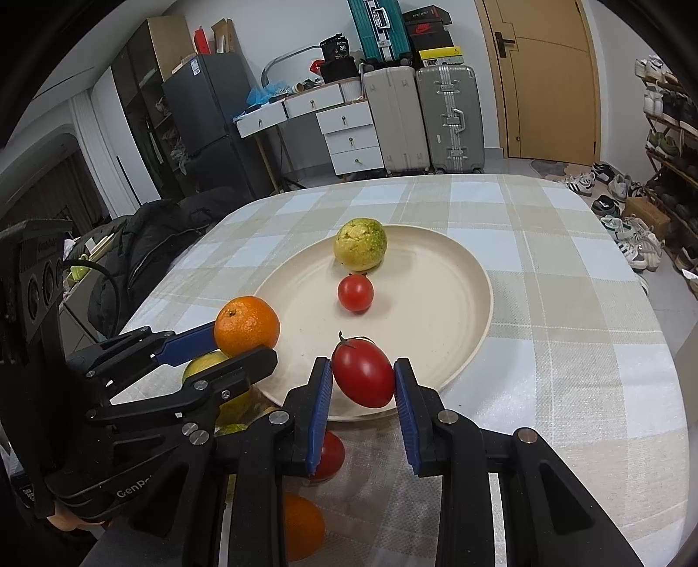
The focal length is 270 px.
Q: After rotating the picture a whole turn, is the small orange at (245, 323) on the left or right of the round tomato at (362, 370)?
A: left
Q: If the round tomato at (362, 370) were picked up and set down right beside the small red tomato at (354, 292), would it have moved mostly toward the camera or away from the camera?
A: away from the camera
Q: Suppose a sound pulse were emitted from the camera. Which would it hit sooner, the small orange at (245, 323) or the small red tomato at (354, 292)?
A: the small orange
